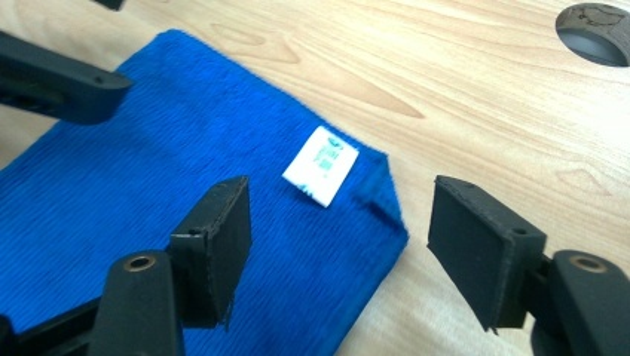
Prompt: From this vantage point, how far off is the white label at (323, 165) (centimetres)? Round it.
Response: 13 cm

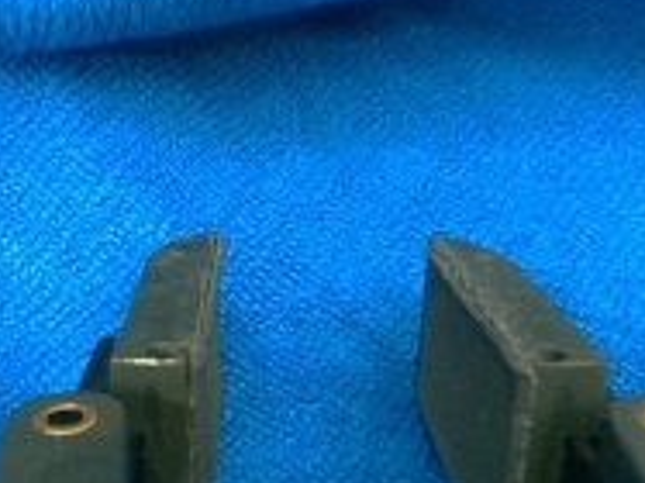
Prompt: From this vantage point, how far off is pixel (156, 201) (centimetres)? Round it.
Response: 11 cm

